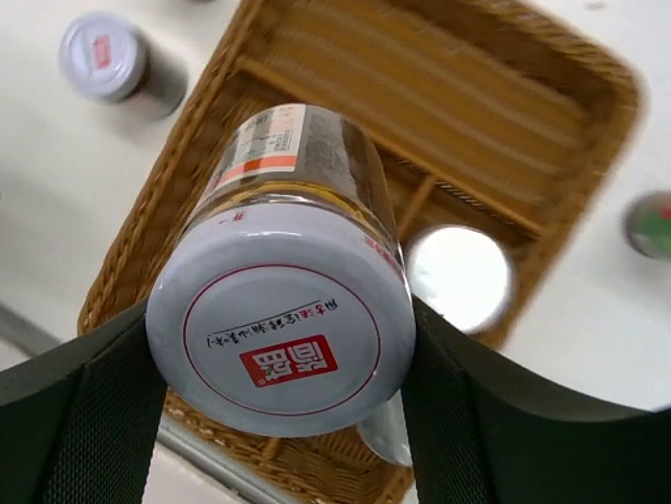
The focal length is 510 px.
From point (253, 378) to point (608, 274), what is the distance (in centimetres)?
38.7

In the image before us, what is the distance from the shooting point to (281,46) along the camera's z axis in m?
0.431

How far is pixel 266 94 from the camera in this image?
43.3 cm

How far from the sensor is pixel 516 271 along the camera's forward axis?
0.379 metres

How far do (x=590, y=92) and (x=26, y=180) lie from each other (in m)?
0.494

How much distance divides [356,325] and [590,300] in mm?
376

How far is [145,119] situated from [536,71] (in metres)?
0.333

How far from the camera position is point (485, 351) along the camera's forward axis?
0.322ft

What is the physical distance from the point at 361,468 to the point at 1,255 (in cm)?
39.4

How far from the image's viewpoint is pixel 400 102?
42.5 centimetres

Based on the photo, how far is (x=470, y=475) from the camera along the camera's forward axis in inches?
3.14

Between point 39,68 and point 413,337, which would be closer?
point 413,337

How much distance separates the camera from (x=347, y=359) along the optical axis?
0.117 metres

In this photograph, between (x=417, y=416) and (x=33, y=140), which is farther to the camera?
(x=33, y=140)

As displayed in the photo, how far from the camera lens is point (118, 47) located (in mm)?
355

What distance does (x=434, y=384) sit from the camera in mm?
101

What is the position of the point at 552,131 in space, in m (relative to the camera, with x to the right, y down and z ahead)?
(0.172, -0.096, 0.413)

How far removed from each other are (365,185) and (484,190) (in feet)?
1.011

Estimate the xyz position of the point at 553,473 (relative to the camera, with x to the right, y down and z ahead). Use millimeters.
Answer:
(23, 24, 56)

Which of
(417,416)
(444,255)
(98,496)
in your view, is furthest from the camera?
(444,255)

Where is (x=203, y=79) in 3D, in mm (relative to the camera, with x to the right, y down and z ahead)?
(-102, -133, 386)

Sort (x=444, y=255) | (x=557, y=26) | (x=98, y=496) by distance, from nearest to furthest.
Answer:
(x=98, y=496) < (x=444, y=255) < (x=557, y=26)

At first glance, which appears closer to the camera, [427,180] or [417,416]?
[417,416]
